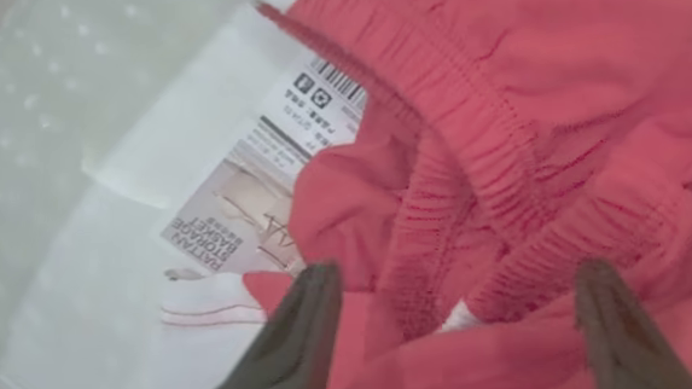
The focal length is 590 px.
Range to the point at column 255, row 170?
=> ~7.7 inches.
Range to the point at column 186, row 309?
=> ~8.1 inches.
Range to the point at column 475, row 377?
=> ~4.8 inches.
Range to the point at column 23, row 292?
=> ~8.1 inches.
